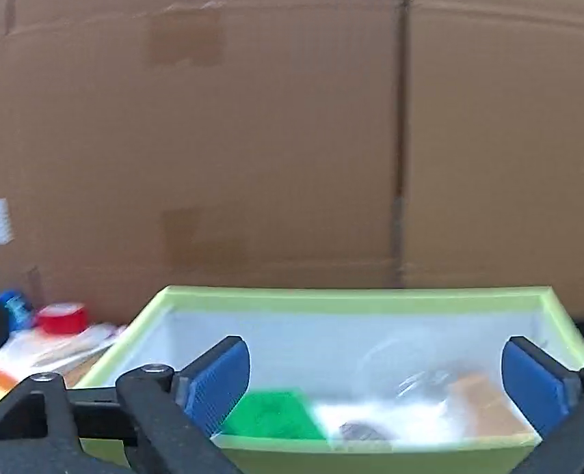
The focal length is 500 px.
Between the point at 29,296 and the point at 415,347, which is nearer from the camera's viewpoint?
the point at 415,347

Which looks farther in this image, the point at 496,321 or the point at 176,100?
the point at 176,100

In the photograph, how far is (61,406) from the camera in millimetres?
77

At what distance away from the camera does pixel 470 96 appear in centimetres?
38.5

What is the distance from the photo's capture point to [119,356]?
10.32 inches

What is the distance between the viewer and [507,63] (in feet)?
1.228

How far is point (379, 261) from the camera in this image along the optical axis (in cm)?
43.3

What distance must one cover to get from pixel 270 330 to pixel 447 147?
0.209 meters

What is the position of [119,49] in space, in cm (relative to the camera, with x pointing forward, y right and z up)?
(38.3, -15.2, 15.4)

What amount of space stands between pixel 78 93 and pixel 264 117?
16.8 cm

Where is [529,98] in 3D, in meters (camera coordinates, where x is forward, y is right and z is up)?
(0.381, 0.202, 0.121)

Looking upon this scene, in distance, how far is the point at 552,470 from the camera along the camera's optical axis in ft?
0.170

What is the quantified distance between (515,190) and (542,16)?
16.0cm

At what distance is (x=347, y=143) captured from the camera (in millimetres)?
404

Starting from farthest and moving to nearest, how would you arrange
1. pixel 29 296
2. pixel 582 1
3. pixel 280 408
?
pixel 29 296
pixel 582 1
pixel 280 408

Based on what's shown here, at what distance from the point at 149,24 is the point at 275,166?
0.163m

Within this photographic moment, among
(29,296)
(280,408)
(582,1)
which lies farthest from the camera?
(29,296)

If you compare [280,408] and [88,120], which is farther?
[88,120]

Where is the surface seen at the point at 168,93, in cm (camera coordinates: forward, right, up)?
(39.5, -10.6, 11.7)

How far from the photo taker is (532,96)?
1.247ft

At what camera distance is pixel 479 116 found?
0.389 m

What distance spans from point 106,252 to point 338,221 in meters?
0.213

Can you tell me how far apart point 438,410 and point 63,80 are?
409 millimetres
